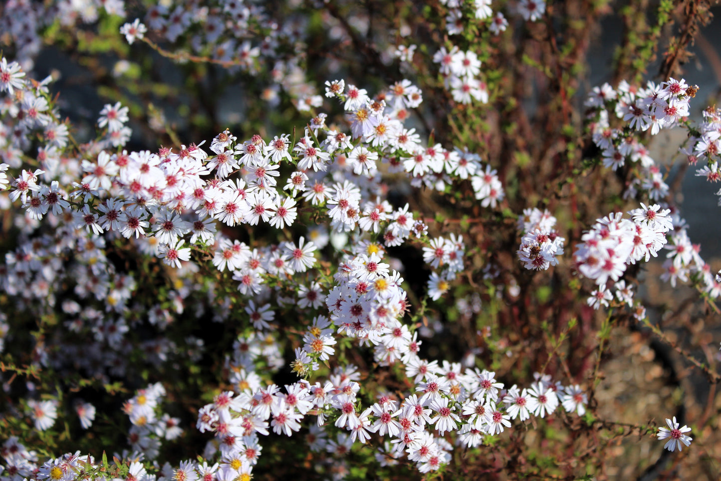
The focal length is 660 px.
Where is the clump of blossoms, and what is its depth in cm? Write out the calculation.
Location: (539, 240)
Edge pixels: (535, 208), (542, 269)
Size in the image = √((542 − 535)² + (269 − 208)²) = 61 px
Physical size ≈ 2.4 cm
Depth = focal length × physical size ÷ size in the image = 660 × 2.4 ÷ 61 = 26.0 cm
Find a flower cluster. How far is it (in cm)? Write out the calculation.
Location: (149, 421)
Edge pixels: (147, 387), (153, 458)
Size in the image = √((153 − 147)² + (458 − 387)²) = 71 px
Physical size ≈ 3.6 cm
Depth = focal length × physical size ÷ size in the image = 660 × 3.6 ÷ 71 = 33.5 cm
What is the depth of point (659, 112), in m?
0.267
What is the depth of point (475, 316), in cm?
40.3
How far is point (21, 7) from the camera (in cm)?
42.3
